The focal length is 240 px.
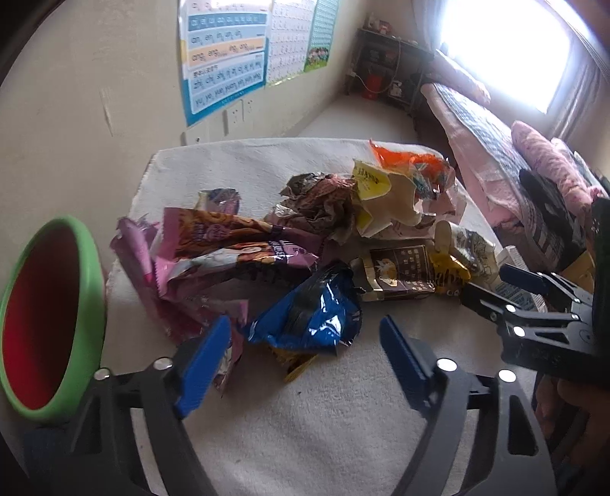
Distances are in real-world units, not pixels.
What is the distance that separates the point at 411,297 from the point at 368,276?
4.9cm

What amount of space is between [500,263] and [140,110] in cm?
63.2

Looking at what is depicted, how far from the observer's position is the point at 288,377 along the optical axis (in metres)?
0.157

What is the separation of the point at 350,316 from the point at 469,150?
73.1 cm

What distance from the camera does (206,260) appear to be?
0.445 ft

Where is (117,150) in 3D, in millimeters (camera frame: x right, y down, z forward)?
(-347, -198, 296)

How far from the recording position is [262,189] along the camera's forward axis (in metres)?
0.270

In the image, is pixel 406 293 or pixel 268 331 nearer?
pixel 268 331

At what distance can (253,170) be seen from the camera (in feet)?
0.945

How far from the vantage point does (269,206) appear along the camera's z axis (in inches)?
10.08

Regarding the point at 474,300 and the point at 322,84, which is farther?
the point at 322,84

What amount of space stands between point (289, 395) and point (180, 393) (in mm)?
116

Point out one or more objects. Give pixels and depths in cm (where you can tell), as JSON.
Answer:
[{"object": "blue wrapper", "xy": [310, 307], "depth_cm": 12.5}, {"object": "green-rimmed bin", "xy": [49, 317]}, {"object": "table", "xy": [323, 419], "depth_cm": 14.8}]

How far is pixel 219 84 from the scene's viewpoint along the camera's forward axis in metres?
0.463

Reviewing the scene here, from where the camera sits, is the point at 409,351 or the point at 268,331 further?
the point at 268,331

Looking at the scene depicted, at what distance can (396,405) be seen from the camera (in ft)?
0.517

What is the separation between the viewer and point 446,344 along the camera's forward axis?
0.192 meters

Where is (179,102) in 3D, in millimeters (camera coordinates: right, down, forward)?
(-280, -344, 381)
